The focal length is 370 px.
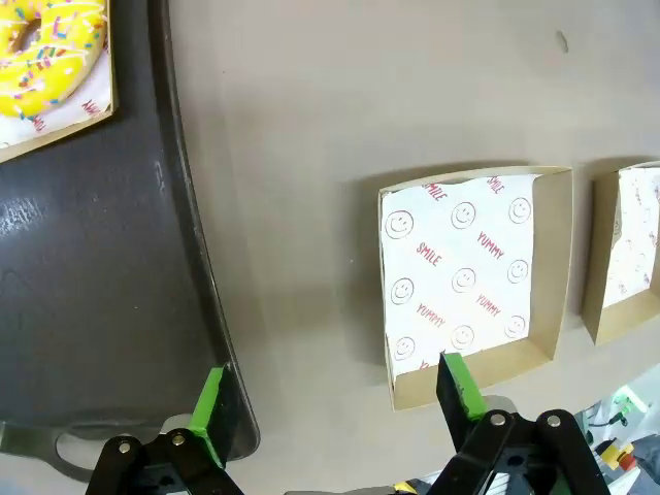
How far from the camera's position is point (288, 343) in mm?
231

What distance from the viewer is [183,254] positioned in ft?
0.662

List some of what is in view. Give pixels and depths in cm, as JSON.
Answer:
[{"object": "brown tray", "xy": [93, 258], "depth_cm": 19.3}, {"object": "yellow donut", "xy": [45, 45], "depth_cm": 12.2}]

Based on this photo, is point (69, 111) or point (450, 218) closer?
point (69, 111)

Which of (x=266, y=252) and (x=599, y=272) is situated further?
(x=599, y=272)

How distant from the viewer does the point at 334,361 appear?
240mm

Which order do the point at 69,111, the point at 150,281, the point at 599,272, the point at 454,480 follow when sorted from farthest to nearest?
the point at 599,272 > the point at 150,281 > the point at 69,111 > the point at 454,480

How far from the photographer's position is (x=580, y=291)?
26.1 cm

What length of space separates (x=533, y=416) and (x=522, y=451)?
0.898ft

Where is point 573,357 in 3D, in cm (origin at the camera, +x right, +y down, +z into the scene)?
(22.5, 9.6, 28.2)

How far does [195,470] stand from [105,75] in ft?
0.615

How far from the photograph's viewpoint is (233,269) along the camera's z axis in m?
0.212

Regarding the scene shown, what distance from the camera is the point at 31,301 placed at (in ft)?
0.633

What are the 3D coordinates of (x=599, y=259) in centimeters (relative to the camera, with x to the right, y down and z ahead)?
(21.0, 0.5, 23.6)

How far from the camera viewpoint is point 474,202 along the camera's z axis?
22.2 cm

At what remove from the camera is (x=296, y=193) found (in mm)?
205

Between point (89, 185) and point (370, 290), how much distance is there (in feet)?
0.594

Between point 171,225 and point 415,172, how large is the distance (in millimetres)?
143
